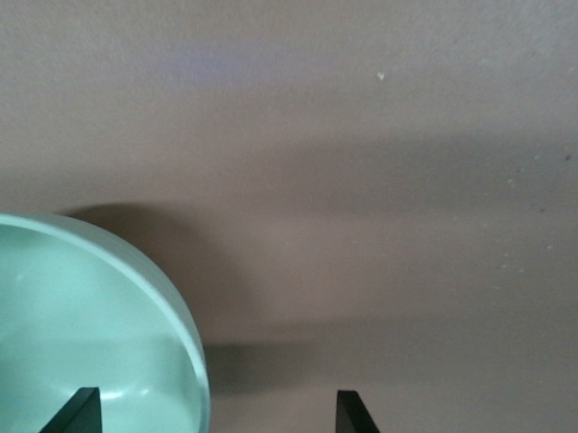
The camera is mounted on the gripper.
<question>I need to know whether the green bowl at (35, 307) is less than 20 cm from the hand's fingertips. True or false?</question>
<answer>True</answer>
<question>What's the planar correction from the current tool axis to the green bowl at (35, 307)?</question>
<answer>Left by 8.6 cm / up by 3.2 cm</answer>
